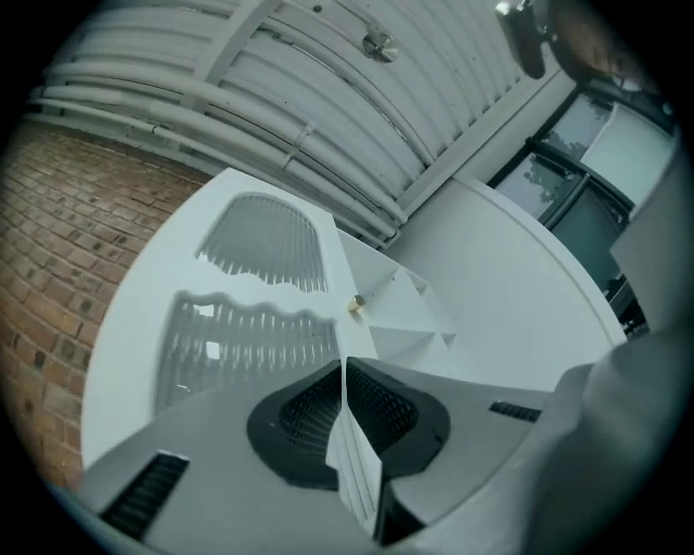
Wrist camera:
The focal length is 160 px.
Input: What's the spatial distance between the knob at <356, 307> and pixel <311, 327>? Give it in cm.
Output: 7.6
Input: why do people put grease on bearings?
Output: grease cuts down friction and wear so the bearing turns smoothly and lasts longer.
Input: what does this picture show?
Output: a wide-angle view from a gripper reaching towards a white cabinet with its door open, next to a brick surface and some pale pipes.
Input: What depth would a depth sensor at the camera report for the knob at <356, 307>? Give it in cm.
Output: 23.6
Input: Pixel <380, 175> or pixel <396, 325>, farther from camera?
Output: pixel <380, 175>
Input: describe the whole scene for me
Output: a white cabinet with ribbed, see-through door panels and a small gold knob stands in front of the gripper, with shelves visible inside. there's a brick surface on the left, a pale ribbed surface with pipes along the top, and dark-framed windows on the right. part of a person seems to be in the top right corner.
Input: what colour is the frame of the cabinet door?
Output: white
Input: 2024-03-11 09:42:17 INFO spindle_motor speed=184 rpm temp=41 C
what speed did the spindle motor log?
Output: 184 rpm
